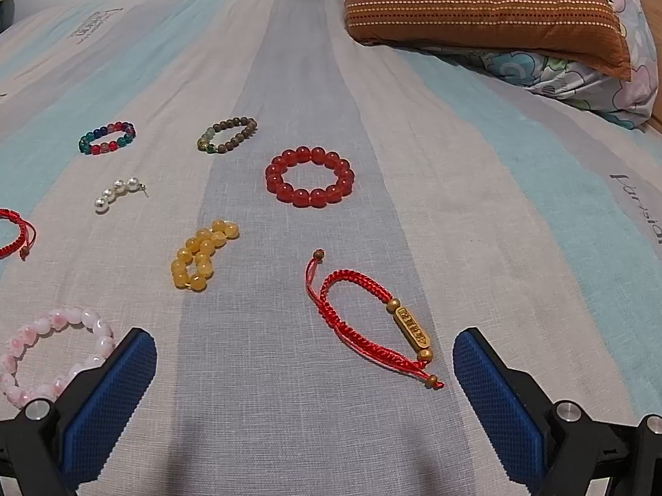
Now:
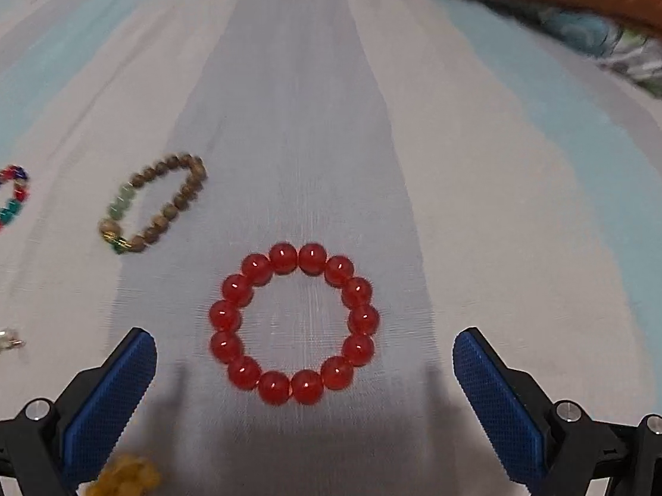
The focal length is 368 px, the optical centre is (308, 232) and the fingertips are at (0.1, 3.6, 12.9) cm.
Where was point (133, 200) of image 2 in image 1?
[215, 135]
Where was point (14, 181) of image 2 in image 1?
[124, 129]
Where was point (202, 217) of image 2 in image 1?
[257, 142]
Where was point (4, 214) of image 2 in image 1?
[120, 141]
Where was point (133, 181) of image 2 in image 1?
[214, 127]
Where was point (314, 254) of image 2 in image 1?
[319, 151]
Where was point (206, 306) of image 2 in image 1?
[263, 169]
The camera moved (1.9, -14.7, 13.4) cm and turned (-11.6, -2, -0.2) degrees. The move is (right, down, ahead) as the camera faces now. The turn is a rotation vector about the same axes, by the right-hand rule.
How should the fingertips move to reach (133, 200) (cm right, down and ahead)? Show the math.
Same point in image 1: (215, 135)
Lens distortion: large, but it mostly cancels out here
Without the rotation = (215, 135) rotated by (11.6, 2, 0.2) degrees = (222, 51)
Disparity in y = 51 - 200 = -149 px
Pixels from centre = 51 - 232 = -181 px
Depth = (focal length * move down - pixels from centre * move ahead) / disparity = (368 * (-14.7) - (-181) * 13.4) / (-149) = (-5409.6 - (-2425.4)) / (-149) = -2984.2 / (-149) = 20.0 cm
Right of the camera ~ -10.4 cm
Down from the camera ~ -1.9 cm
Offset = (right, down, depth) - fingertips = (-10.4, -1.9, 20.0) - (0.1, 3.6, 12.9) = (-10.5, -5.5, 7.1) cm
Would closing now pinch that exact spot? no
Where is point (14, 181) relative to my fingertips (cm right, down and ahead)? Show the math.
Same point in image 1: (124, 129)
Lens distortion: too large to triangulate
Depth by eye ~ 19.7 cm
Right of the camera ~ -20.9 cm
Down from the camera ~ -3.6 cm
Offset = (right, down, depth) - fingertips = (-20.9, -3.6, 19.7) - (0.1, 3.6, 12.9) = (-21.0, -7.2, 6.8) cm
Would closing now pinch that exact spot? no
